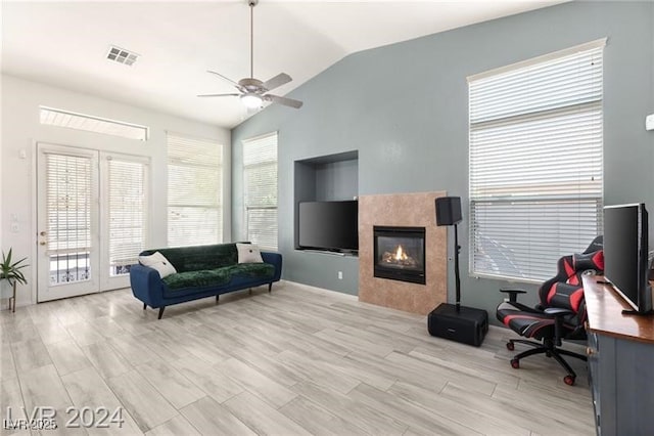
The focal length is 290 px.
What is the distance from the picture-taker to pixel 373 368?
2617 mm

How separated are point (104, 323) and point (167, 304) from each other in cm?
72

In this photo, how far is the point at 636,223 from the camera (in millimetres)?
1661

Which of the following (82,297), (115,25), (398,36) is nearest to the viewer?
(115,25)

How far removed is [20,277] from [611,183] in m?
7.38

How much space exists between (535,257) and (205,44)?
16.2 feet

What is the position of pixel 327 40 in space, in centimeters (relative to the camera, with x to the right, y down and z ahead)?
(1, -257, 423)

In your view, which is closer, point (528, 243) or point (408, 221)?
point (528, 243)

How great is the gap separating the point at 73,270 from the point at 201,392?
13.6ft

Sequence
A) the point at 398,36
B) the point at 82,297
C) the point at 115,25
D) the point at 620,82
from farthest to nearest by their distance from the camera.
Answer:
the point at 82,297 → the point at 398,36 → the point at 115,25 → the point at 620,82

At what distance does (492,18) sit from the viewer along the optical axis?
344 centimetres

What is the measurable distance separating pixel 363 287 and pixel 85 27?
193 inches

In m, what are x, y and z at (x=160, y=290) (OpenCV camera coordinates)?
(-2.19, 0.95, 3.85)

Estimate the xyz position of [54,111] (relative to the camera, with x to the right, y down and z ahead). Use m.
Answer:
(-4.36, -1.71, 4.68)

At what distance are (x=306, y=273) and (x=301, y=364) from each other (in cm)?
274

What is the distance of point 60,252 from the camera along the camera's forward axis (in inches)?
185

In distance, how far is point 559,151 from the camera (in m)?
3.12

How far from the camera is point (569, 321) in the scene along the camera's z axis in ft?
8.13

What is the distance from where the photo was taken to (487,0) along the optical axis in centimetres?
311

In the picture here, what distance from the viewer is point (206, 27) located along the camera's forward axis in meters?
3.65

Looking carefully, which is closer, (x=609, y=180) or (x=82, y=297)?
(x=609, y=180)

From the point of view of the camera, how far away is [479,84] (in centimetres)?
359

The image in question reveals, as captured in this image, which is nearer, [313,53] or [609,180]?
[609,180]
